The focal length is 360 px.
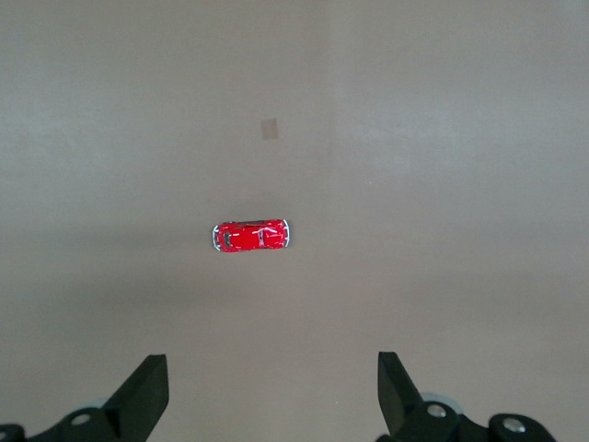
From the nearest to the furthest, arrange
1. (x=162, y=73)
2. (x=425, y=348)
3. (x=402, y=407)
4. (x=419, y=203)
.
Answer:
(x=402, y=407) < (x=162, y=73) < (x=419, y=203) < (x=425, y=348)

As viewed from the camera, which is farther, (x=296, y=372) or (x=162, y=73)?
(x=296, y=372)

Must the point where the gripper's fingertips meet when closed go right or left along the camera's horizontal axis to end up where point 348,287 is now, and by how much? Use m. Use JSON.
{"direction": "right", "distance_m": 0.094}

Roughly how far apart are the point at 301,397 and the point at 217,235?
1.034ft

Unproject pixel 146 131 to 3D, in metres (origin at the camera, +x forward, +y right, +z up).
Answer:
(0.528, -0.224, 0.139)

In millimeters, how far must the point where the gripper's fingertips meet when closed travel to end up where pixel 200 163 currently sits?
430

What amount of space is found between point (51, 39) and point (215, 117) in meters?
0.250

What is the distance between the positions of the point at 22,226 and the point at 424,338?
26.30 inches

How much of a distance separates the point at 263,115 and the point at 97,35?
0.259 m

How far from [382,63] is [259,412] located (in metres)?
0.601

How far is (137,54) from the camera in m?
0.511

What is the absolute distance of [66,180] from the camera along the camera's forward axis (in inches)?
20.90

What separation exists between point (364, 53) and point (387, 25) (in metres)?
0.053

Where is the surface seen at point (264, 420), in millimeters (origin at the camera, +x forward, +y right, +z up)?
(613, -57, -338)

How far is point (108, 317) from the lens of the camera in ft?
1.859

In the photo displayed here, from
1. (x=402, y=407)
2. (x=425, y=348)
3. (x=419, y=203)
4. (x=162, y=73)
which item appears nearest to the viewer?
(x=402, y=407)

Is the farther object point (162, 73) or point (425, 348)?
point (425, 348)

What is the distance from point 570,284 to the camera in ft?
2.005

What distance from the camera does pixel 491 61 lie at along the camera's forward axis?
54.6 centimetres

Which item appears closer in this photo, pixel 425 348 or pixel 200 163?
pixel 200 163

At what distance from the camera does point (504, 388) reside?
0.634 meters

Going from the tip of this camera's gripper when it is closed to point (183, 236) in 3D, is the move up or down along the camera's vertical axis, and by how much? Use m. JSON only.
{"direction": "up", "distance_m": 0.045}

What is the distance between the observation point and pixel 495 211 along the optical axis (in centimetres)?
58.3

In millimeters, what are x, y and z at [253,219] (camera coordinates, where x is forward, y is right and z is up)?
(559, -69, 8)

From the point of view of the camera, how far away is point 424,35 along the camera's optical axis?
1.750 feet

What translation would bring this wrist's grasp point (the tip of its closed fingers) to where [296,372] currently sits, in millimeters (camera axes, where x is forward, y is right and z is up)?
(439, 9, -188)

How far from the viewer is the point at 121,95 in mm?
518
